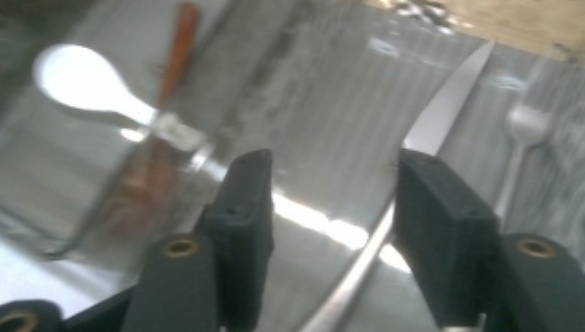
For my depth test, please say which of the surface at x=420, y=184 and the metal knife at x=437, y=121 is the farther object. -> metal knife at x=437, y=121
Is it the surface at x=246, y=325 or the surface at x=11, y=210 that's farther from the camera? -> surface at x=11, y=210
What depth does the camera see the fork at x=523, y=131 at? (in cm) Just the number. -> 24.0
